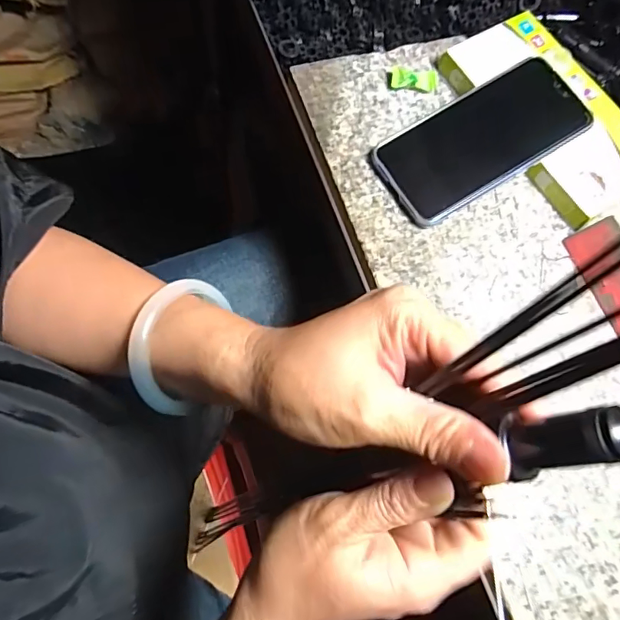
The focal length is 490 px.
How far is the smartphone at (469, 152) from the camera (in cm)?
36.6
